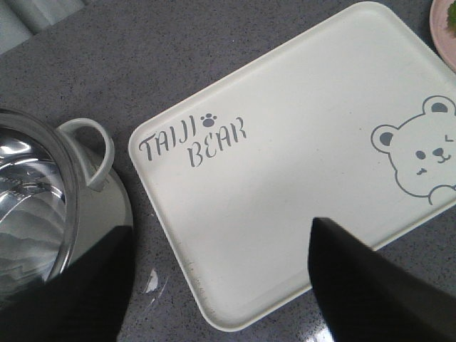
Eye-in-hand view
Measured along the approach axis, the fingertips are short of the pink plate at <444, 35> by 33.3 centimetres.
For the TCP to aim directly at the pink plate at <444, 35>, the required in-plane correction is 26.8 centimetres right and 5.0 centimetres up.
